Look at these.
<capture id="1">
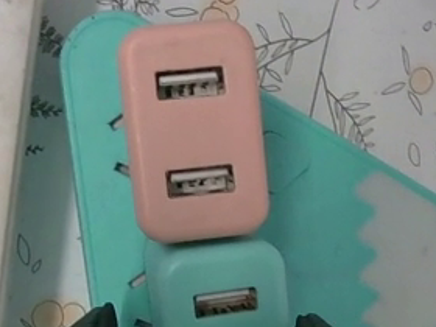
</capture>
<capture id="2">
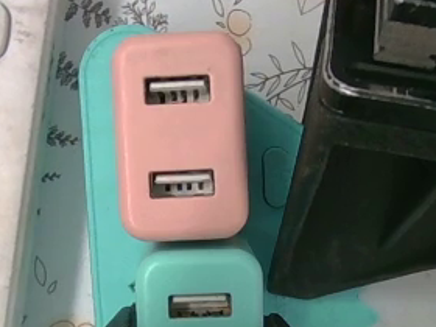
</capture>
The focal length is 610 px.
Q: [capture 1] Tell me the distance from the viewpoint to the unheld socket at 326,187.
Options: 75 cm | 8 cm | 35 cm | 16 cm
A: 16 cm
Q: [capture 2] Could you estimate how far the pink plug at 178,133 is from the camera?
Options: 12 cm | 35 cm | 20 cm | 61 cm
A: 12 cm
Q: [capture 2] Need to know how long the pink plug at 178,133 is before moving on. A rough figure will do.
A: 4 cm.
